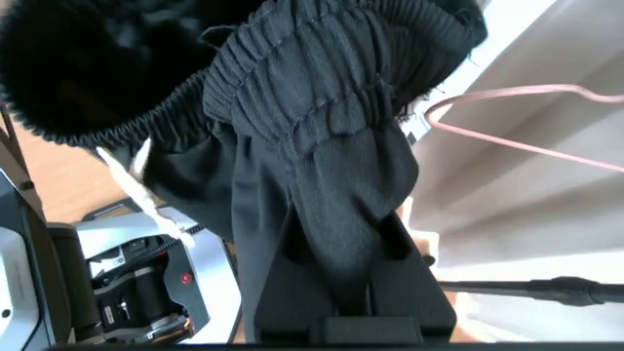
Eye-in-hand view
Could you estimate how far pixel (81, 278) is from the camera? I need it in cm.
42.1 cm.
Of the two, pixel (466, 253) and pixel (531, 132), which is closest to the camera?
Pixel (531, 132).
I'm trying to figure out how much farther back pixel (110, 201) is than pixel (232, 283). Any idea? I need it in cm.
26.3 cm.
